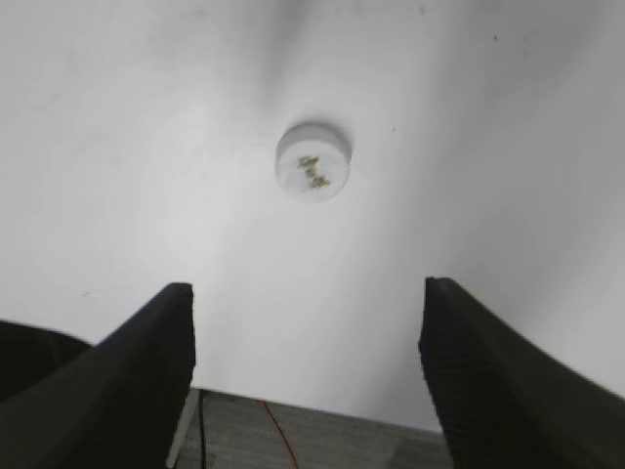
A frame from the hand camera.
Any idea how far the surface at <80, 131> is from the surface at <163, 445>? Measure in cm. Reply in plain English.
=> Best guess: 14.7 cm.
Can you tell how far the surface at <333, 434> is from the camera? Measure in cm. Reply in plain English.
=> Approximately 128.6 cm.
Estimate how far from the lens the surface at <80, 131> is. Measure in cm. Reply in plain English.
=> It's about 20.0 cm away.
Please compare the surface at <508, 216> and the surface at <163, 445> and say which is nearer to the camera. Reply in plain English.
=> The surface at <163, 445>, it seems.
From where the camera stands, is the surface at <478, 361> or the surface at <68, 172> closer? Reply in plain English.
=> The surface at <478, 361> is closest.
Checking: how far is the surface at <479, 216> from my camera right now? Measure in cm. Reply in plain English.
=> Somewhere near 21.9 cm.
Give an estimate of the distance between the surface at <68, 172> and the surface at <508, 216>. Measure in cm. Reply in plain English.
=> I get 19.7 cm.
